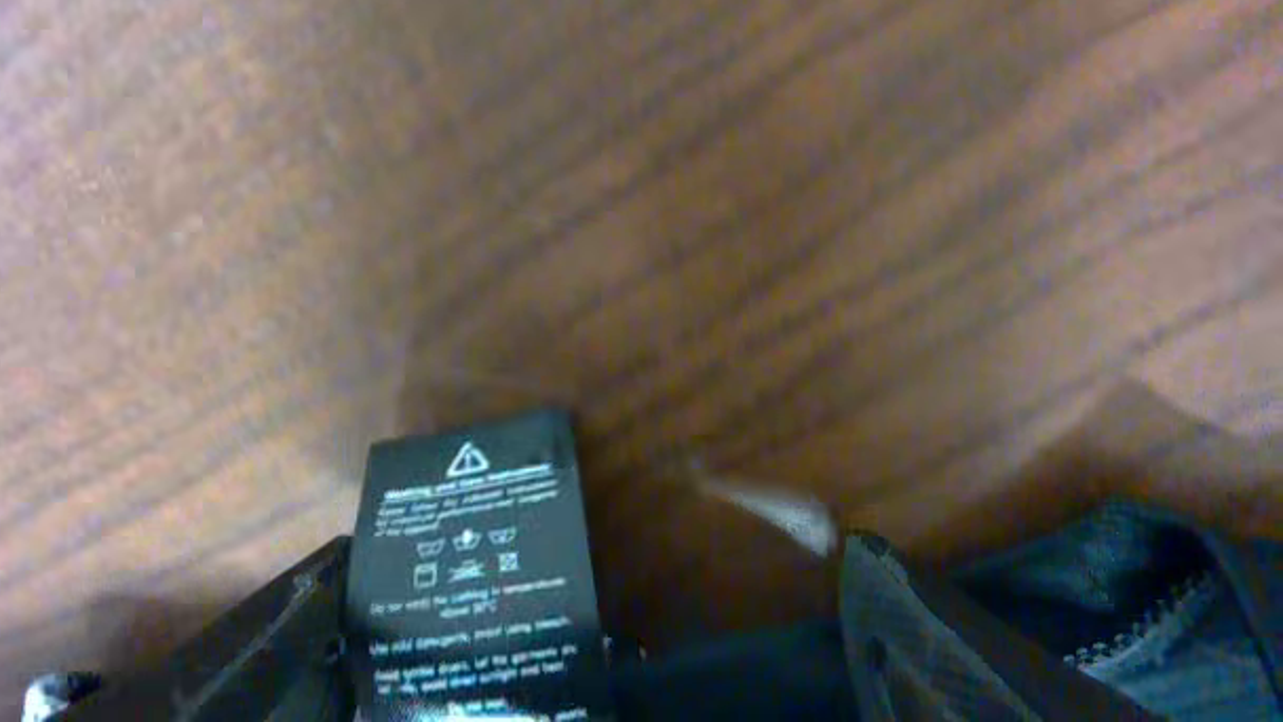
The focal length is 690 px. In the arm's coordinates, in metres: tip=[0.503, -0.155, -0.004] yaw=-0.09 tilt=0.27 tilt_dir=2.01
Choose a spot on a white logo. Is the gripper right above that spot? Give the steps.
White logo: pixel (469, 461)
Where the gripper would land: (600, 590)
Error right in the image ≈ -0.017 m
Error up in the image ≈ 0.020 m
Image right, in the arm's axes = (cos(yaw), sin(yaw)) = (cos(-0.09), sin(-0.09)) = (0.996, -0.090)
Image up, in the arm's axes = (-sin(yaw), cos(yaw)) = (0.090, 0.996)
Move = error right · image right + error up · image up = -0.017 · (0.996, -0.090) + 0.020 · (0.090, 0.996) = (-0.015, 0.021) m
New position = tip + move = (0.503, -0.155) + (-0.015, 0.021) = (0.488, -0.134) m
Distance to move = √((-0.015)² + 0.021²) = 0.026 m
Lined up (within 0.02 m)? 0.026 ≥ 0.02, so no
